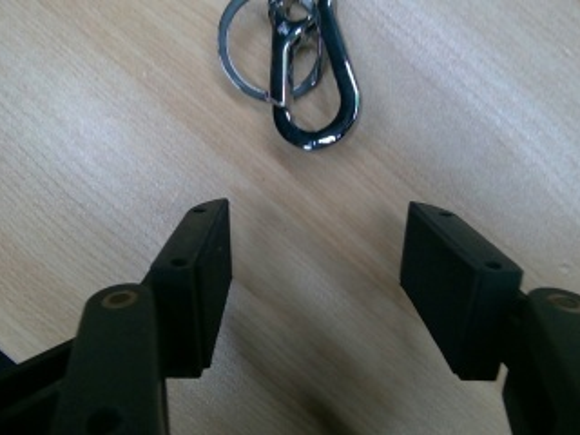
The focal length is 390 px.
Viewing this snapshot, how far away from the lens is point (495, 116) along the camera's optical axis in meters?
0.109

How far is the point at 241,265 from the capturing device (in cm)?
11.4

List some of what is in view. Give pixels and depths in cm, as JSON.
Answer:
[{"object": "carabiner", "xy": [301, 73], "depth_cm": 11.0}]

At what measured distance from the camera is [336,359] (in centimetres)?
11.5

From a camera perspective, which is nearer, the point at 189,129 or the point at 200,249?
the point at 200,249

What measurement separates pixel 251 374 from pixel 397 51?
0.102 m

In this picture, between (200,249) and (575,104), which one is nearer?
(200,249)

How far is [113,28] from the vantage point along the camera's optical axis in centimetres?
11.1

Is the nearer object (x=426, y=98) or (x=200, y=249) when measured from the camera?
(x=200, y=249)

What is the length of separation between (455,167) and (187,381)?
0.329 ft

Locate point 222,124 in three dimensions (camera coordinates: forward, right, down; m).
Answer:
(0.112, -0.019, -0.027)

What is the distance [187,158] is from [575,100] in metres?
0.108

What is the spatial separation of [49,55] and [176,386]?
0.344 ft

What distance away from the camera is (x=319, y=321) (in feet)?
0.377

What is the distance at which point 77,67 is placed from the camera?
0.369ft

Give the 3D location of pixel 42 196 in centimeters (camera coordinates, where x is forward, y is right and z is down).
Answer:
(11.5, -7.4, -0.6)

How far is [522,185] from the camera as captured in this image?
0.361 ft

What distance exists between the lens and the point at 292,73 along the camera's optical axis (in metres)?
0.108
